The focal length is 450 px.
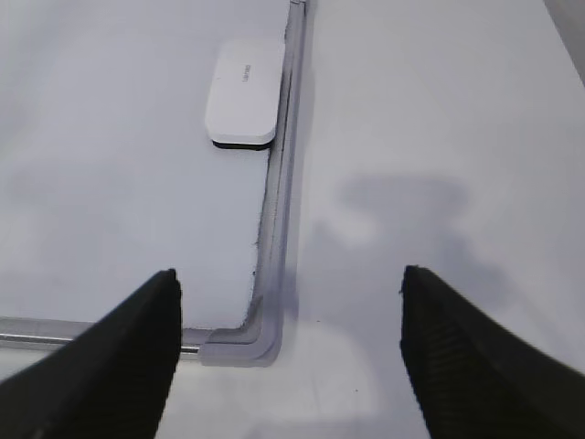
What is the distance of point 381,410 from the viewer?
276mm

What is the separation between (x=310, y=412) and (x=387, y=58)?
356 millimetres

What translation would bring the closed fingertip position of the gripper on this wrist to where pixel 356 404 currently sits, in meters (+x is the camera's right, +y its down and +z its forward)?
(0.039, 0.099, 0.157)

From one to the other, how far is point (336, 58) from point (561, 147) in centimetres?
23.1

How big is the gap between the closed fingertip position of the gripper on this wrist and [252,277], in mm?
200

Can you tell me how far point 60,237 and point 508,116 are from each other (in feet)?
1.324

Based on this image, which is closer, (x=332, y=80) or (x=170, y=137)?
(x=170, y=137)

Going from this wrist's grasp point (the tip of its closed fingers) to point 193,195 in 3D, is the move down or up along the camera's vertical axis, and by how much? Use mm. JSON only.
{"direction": "up", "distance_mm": 32}

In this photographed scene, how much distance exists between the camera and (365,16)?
520 millimetres

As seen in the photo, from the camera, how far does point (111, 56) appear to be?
46.5 centimetres

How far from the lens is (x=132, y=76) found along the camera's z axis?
0.447 metres

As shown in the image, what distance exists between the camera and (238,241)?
33.4 centimetres

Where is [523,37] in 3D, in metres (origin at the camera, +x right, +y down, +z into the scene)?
(0.253, -0.182, 0.501)

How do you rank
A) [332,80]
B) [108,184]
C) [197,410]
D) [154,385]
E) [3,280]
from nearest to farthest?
[154,385], [197,410], [3,280], [108,184], [332,80]

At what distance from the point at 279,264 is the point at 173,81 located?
22.9cm

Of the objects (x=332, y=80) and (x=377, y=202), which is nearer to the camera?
(x=377, y=202)

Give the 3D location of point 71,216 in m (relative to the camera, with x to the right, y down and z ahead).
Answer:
(-0.172, 0.010, 0.348)

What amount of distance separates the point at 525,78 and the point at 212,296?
0.381 meters

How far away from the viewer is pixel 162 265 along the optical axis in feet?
1.061

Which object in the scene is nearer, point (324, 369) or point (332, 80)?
point (324, 369)

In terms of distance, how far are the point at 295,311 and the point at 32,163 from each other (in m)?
0.254

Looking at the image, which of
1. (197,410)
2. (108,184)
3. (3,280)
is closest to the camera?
(197,410)

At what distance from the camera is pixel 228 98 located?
0.387 metres

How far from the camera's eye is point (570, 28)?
0.528 metres

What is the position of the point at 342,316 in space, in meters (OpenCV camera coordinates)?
(0.033, 0.079, 0.310)

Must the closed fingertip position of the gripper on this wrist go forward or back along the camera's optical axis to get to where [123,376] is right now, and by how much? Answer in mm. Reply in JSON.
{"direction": "back", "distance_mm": 36}

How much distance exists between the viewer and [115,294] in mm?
310
